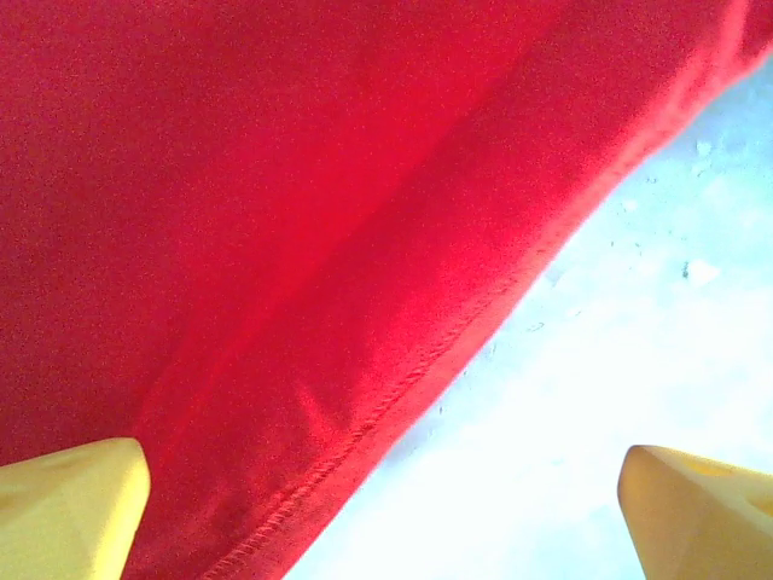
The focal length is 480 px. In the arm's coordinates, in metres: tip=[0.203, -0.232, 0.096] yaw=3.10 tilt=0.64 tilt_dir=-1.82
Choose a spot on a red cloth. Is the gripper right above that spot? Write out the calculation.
Red cloth: pixel (278, 210)
Where the gripper would land: (351, 430)
Gap right in the picture ~ -0.028 m
Gap up in the picture ~ 0.078 m
Picture right, in the arm's axes = (cos(yaw), sin(yaw)) = (cos(3.10), sin(3.10)) = (-0.999, 0.042)
Picture up, in the arm's axes = (-sin(yaw), cos(yaw)) = (-0.042, -0.999)
Move = gap right * picture right + gap up * picture up = -0.028 * (-0.999, 0.042) + 0.078 * (-0.042, -0.999) = (0.025, -0.079) m
New position = tip + move = (0.203, -0.232) + (0.025, -0.079) = (0.228, -0.311) m
Distance to move = sqrt(0.025**2 + (-0.079)**2) = 0.083 m
Lined up (within 0.02 m)? 0.083 >= 0.02, so no
